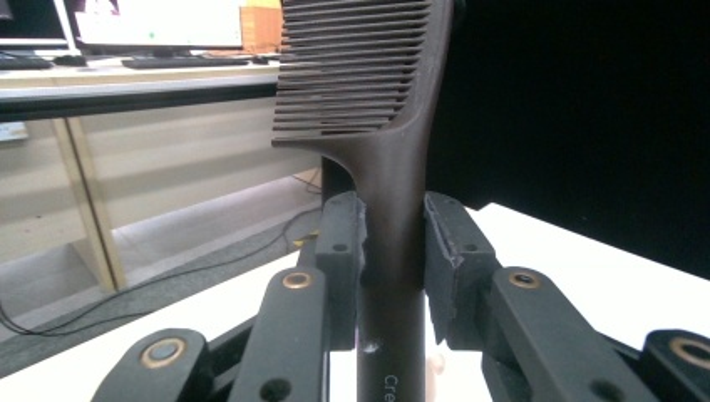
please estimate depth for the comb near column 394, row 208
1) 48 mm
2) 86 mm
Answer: 2) 86 mm
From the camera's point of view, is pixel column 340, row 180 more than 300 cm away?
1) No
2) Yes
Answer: 1) No
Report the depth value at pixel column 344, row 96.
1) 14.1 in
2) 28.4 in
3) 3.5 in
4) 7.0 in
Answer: 3) 3.5 in
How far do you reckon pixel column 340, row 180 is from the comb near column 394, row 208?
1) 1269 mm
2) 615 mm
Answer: 1) 1269 mm
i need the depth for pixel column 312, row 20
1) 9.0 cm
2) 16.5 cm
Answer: 1) 9.0 cm
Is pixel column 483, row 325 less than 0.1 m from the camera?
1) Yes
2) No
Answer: 1) Yes
